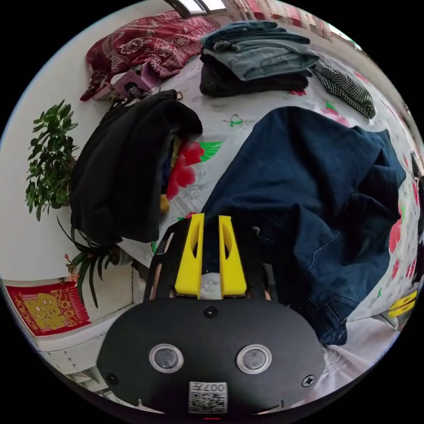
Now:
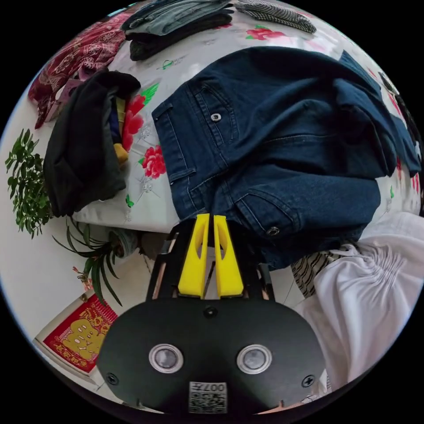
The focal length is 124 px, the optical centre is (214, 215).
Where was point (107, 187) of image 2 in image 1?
[141, 236]
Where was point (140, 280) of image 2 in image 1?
[120, 287]
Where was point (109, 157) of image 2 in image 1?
[153, 210]
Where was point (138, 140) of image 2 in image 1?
[184, 196]
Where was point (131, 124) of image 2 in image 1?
[181, 174]
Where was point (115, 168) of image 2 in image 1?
[155, 222]
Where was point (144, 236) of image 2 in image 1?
hidden
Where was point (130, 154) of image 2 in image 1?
[171, 205]
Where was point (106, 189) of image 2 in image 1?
[140, 237]
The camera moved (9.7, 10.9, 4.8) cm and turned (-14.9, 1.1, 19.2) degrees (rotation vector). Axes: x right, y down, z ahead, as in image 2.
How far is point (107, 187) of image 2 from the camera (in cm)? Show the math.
Same point in image 1: (141, 236)
Lens distortion: too large to triangulate
Depth ≈ 24.0 cm
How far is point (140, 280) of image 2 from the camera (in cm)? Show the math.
Same point in image 1: (120, 287)
Lens distortion: too large to triangulate
Depth ≈ 175.3 cm
